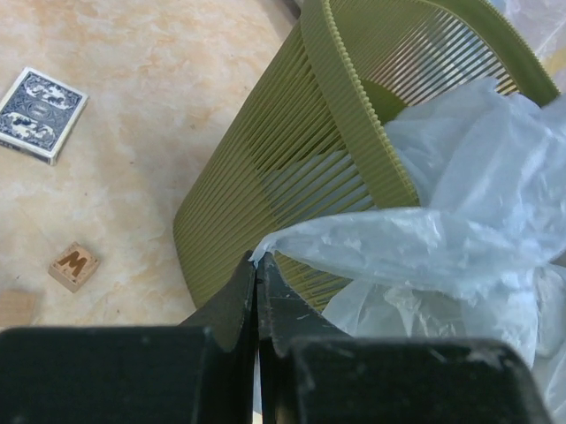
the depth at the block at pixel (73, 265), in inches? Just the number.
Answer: 12.6
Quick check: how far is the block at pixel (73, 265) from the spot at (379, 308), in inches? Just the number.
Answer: 10.9
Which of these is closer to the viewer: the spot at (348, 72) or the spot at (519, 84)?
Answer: spot at (348, 72)
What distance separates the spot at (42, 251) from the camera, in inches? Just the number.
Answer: 13.3
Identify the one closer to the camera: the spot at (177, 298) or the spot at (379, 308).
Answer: spot at (379, 308)
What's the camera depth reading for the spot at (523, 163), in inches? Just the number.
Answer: 6.2
